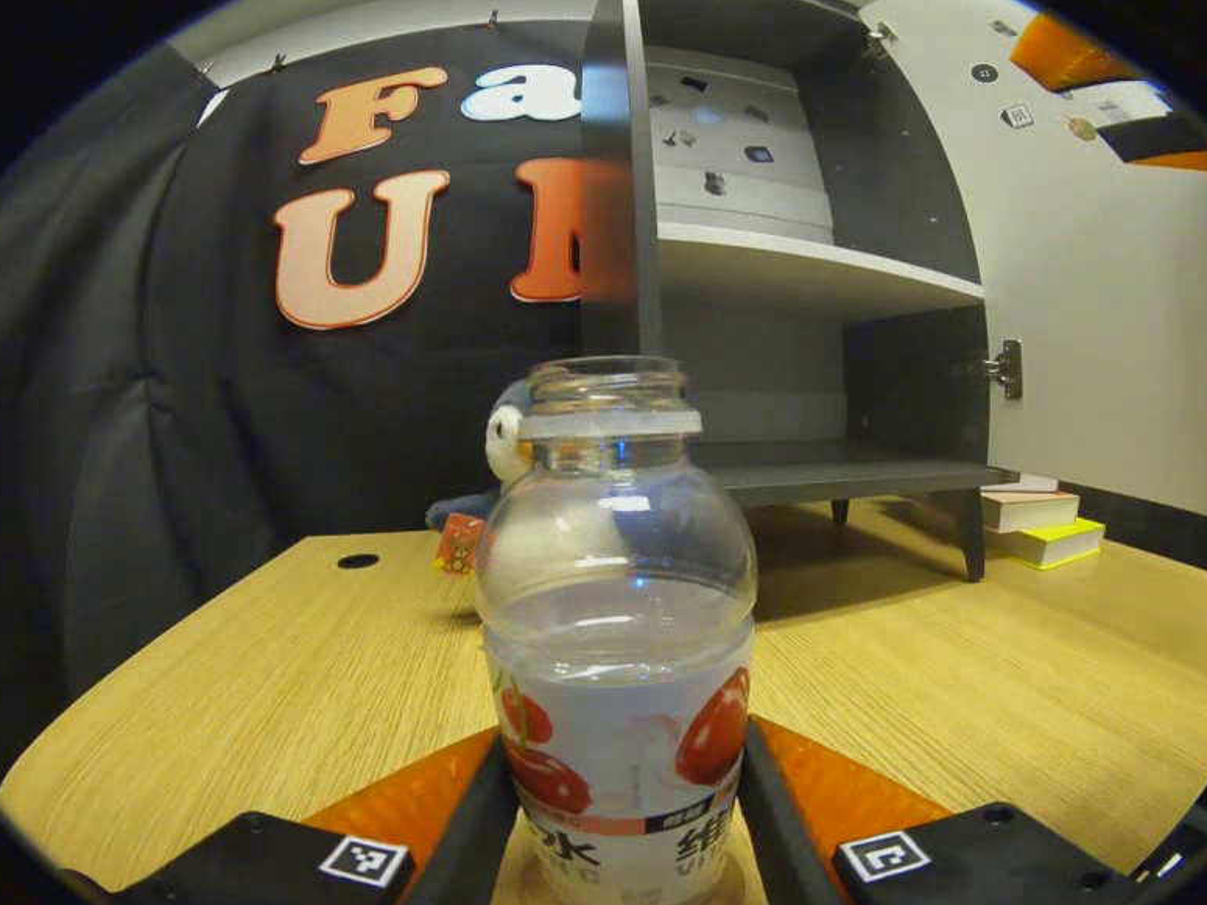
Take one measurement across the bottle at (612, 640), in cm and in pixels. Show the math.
Actual span ≈ 5.7 cm
Opposite edges: (486, 640), (751, 640)
Apparent span = 751 − 486 = 265 px
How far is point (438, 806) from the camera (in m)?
0.087
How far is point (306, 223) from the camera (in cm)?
58.7
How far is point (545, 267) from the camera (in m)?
0.663
